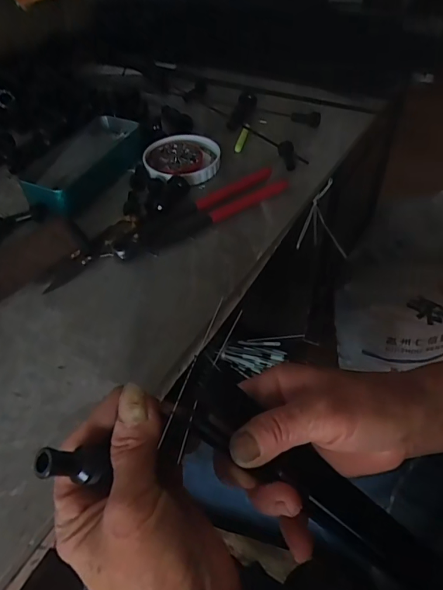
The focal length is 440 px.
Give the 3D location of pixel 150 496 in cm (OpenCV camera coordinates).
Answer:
(-3.3, 9.3, 20.2)

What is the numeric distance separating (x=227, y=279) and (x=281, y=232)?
0.092 m

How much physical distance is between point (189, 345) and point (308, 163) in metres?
0.271

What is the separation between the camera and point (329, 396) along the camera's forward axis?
0.789 ft

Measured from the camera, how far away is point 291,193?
0.488m

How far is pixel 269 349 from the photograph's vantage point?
1202 mm

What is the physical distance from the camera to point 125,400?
0.745 ft

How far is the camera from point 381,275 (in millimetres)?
1019

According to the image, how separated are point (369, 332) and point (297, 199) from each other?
0.645 meters

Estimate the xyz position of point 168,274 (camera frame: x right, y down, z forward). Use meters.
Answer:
(-0.050, -0.019, 0.408)

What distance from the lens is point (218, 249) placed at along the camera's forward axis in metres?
0.429

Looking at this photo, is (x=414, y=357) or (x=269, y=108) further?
(x=414, y=357)

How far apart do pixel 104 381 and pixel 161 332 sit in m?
0.060

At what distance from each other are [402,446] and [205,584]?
0.442 feet

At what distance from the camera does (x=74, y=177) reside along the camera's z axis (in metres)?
0.480

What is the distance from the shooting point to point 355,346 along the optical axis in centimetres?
109.8

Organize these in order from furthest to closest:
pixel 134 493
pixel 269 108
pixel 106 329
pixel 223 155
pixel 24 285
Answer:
pixel 269 108 > pixel 223 155 > pixel 24 285 > pixel 106 329 > pixel 134 493

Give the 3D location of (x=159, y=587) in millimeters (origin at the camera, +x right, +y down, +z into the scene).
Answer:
(-26, 121, 181)

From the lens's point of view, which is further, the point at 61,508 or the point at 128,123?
the point at 128,123

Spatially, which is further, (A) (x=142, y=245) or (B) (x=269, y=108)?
(B) (x=269, y=108)

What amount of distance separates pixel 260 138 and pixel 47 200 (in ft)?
0.860

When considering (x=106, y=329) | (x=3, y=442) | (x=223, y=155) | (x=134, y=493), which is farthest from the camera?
(x=223, y=155)

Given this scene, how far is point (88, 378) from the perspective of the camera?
337 mm
